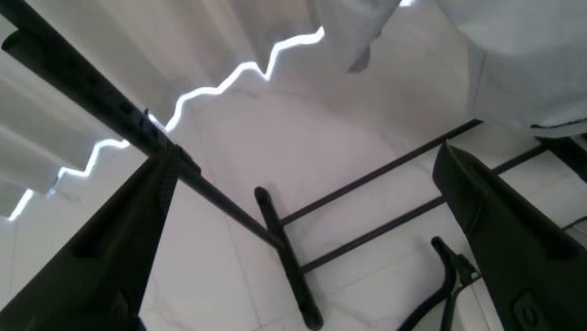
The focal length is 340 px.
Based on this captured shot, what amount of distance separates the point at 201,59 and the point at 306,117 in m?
0.431

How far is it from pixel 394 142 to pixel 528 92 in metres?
0.472

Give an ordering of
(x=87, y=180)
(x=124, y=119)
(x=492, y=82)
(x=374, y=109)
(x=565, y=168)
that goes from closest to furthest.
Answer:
(x=124, y=119) < (x=492, y=82) < (x=565, y=168) < (x=374, y=109) < (x=87, y=180)

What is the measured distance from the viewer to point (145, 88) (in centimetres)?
112.0

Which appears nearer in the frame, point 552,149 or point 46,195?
point 552,149

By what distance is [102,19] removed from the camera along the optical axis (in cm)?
92.1

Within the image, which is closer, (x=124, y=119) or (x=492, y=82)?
(x=124, y=119)

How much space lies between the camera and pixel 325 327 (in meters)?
0.780

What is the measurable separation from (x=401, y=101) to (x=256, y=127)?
0.464 metres

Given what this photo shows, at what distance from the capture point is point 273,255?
0.894m

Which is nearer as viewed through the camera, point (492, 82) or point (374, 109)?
point (492, 82)

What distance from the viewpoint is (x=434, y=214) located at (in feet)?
2.727

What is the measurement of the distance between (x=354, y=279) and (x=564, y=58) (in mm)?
601

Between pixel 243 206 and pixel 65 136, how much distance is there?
721mm

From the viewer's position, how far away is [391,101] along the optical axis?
39.93 inches

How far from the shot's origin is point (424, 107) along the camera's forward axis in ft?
3.199

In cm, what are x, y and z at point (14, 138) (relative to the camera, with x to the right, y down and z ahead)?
(-91.9, -8.8, 104.2)

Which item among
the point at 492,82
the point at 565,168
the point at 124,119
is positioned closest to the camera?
the point at 124,119

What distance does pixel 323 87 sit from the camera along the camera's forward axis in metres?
1.112

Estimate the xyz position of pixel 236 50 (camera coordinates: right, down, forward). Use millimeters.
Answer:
(-206, -411, 1174)

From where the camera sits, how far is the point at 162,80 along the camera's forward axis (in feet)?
3.810

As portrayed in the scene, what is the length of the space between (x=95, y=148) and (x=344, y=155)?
3.137ft

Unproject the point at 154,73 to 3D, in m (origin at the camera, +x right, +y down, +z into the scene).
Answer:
(-0.483, -0.319, 1.122)
